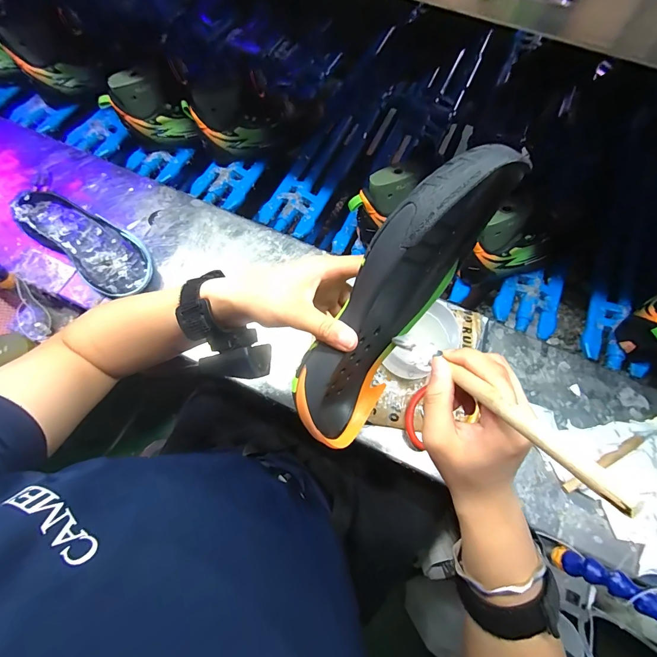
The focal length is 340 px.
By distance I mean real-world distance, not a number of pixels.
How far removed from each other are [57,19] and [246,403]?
2.499ft

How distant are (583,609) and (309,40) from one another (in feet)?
3.921

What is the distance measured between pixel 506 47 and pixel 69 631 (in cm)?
116.1

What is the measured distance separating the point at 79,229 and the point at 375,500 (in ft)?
2.034

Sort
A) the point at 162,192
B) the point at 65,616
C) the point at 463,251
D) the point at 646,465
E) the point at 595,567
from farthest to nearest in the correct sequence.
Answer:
the point at 162,192 > the point at 646,465 > the point at 595,567 > the point at 463,251 > the point at 65,616

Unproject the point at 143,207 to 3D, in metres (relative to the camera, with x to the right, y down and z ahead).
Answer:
(-0.309, -0.203, 0.571)

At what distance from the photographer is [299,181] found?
636 mm

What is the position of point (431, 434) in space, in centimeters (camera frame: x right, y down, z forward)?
(6.8, 6.9, 22.3)

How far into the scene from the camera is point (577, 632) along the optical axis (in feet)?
1.397

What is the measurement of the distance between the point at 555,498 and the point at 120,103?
2.855 feet

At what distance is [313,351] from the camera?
266 mm

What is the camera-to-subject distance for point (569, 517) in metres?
0.411

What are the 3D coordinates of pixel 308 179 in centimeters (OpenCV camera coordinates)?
(-3.8, -27.7, 63.7)

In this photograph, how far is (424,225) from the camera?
0.643 feet

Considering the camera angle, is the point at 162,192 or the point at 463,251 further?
the point at 162,192

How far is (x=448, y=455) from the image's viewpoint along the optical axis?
8.66 inches

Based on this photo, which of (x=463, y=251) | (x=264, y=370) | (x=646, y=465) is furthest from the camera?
(x=646, y=465)

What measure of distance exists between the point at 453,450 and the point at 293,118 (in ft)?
2.108

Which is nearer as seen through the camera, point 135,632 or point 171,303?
point 135,632

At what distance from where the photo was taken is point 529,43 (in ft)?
2.583

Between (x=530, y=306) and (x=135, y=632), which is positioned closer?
(x=135, y=632)

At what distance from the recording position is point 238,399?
54.1cm

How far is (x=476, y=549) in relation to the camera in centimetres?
23.4
